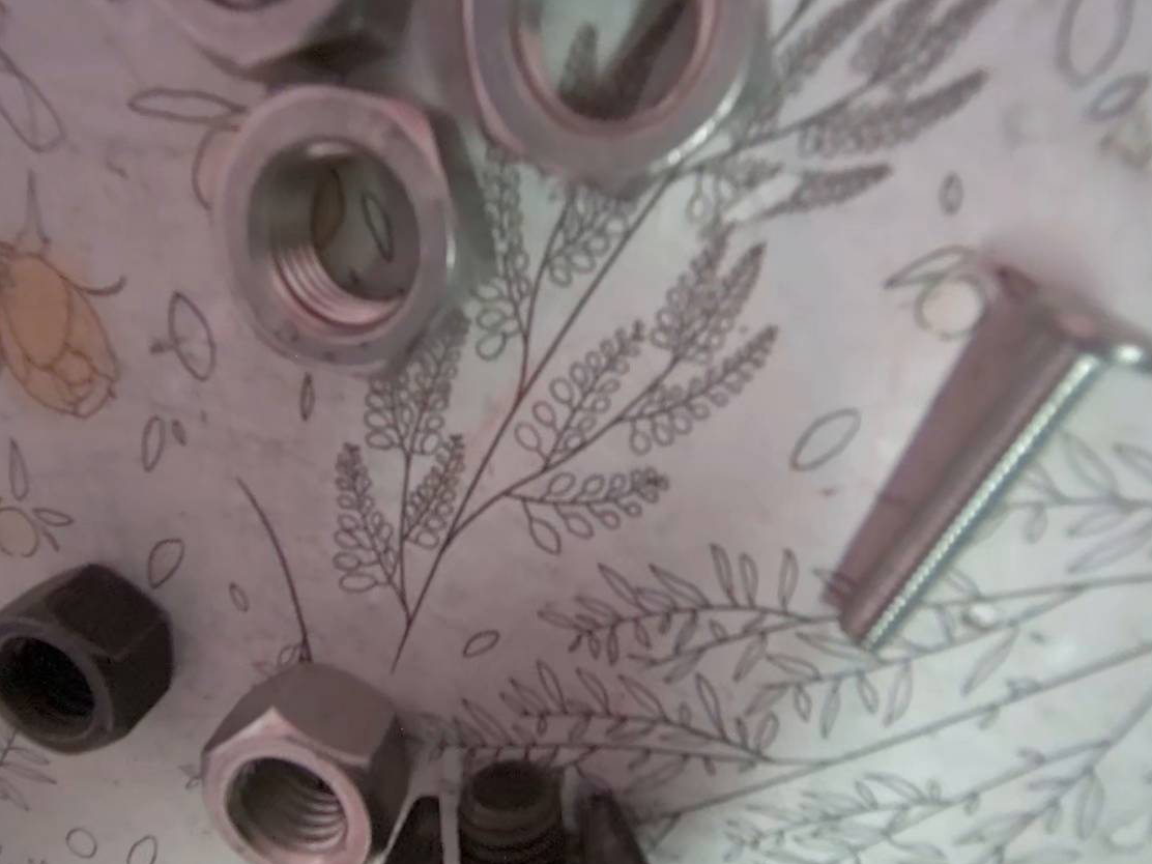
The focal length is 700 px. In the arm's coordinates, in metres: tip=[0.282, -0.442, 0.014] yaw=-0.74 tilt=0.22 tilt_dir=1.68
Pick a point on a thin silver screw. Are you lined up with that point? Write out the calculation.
Thin silver screw: pixel (983, 472)
Spot straight below the gripper: (525, 819)
Error right in the picture ≈ 0.046 m
Error up in the picture ≈ 0.052 m
Picture right, in the arm's axes = (cos(yaw), sin(yaw)) = (cos(-0.74), sin(-0.74)) = (0.738, -0.674)
Picture up, in the arm's axes = (-sin(yaw), cos(yaw)) = (0.674, 0.738)
Move = error right × picture right + error up × picture up = 0.046 × (0.738, -0.674) + 0.052 × (0.674, 0.738) = (0.069, 0.007) m
New position = tip + move = (0.282, -0.442) + (0.069, 0.007) = (0.351, -0.435) m
Length of the move = √(0.069² + 0.007²) = 0.069 m
Lined up (within 0.02 m)? 0.069 ≥ 0.02, so no
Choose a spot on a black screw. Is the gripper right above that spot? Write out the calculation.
Black screw: pixel (509, 859)
Spot straight below the gripper: (525, 819)
Error right in the picture ≈ 0.000 m
Error up in the picture ≈ 0.010 m, ignoring height (the point only appears below the landing spot because of the viewpoint)
Picture right, in the arm's axes = (cos(yaw), sin(yaw)) = (cos(-0.74), sin(-0.74)) = (0.738, -0.674)
Picture up, in the arm's axes = (-sin(yaw), cos(yaw)) = (0.674, 0.738)
Move = error right × picture right + error up × picture up = 0.000 × (0.738, -0.674) + 0.010 × (0.674, 0.738) = (0.007, 0.007) m
New position = tip + move = (0.282, -0.442) + (0.007, 0.007) = (0.289, -0.435) m
Length of the move = √(0.007² + 0.007²) = 0.010 m
Lined up (within 0.02 m)? 0.010 < 0.02, so yes
